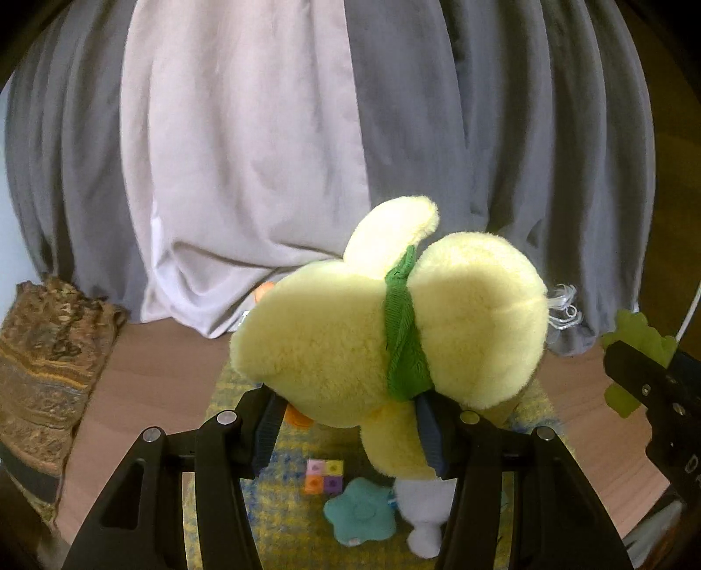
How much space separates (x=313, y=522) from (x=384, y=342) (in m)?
0.26

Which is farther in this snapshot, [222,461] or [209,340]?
[209,340]

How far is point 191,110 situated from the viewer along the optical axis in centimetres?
26.2

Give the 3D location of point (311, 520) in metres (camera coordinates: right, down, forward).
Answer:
(-0.039, 0.238, 0.214)

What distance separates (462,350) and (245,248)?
41.3 centimetres

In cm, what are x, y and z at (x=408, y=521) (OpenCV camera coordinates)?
(5.9, 21.7, 19.1)

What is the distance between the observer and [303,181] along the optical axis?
0.40 meters

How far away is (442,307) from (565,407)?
1.444ft

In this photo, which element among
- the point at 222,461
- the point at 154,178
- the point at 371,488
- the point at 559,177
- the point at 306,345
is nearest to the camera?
the point at 222,461

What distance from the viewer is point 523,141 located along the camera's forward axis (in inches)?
12.36

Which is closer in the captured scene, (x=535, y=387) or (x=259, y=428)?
(x=259, y=428)

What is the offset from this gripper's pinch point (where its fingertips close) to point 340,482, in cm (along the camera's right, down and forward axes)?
(-0.8, 16.3, 11.0)

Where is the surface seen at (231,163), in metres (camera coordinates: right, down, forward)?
(-0.183, -0.212, 0.362)

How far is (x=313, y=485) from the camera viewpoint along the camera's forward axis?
9.35 inches

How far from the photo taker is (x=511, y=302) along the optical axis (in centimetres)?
7.1

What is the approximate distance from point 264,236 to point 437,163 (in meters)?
0.32

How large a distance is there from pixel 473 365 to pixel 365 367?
0.04 m

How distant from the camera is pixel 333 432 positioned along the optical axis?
312mm

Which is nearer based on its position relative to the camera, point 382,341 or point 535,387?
point 382,341

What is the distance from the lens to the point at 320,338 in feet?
0.29

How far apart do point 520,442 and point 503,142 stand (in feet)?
1.84

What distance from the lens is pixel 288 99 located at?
31.0cm

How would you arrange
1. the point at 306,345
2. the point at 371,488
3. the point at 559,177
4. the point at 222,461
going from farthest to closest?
the point at 559,177, the point at 371,488, the point at 306,345, the point at 222,461

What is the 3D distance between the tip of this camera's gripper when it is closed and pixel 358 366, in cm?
4.5

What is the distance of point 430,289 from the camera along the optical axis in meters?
0.08

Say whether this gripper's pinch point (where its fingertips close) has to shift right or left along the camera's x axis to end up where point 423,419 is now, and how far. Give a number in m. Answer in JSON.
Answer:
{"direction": "right", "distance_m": 0.026}

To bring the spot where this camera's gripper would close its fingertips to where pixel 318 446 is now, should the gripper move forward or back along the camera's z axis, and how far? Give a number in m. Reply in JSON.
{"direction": "forward", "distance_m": 0.166}
